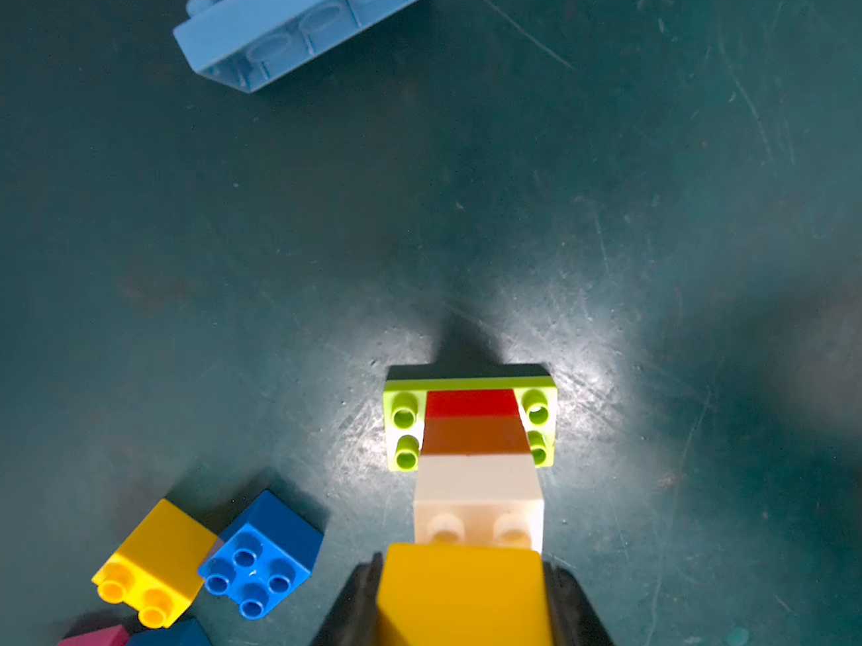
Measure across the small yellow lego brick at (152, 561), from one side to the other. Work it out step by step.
Actual size ≈ 3.1 cm
Edges: (126, 539), (194, 597)
Size in the image = √((194 - 126)² + (597 - 539)²) = 89 px
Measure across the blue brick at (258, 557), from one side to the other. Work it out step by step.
Actual size ≈ 3.3 cm
Edges: (225, 530), (295, 588)
Size in the image = √((295 - 225)² + (588 - 530)²) = 91 px
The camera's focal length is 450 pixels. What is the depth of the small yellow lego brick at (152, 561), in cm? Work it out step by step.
Depth = focal length · actual size / size in the image = 450 · 3.1 / 89 = 15.7 cm
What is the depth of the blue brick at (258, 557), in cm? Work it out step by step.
Depth = focal length · actual size / size in the image = 450 · 3.3 / 91 = 16.3 cm
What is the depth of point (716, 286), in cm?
15.7
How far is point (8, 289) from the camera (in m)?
0.15
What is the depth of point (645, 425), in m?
0.17
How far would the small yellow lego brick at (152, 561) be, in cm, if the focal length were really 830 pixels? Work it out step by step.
Depth = focal length · actual size / size in the image = 830 · 3.1 / 89 = 28.9 cm
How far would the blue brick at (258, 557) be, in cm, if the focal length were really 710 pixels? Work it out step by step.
Depth = focal length · actual size / size in the image = 710 · 3.3 / 91 = 25.7 cm
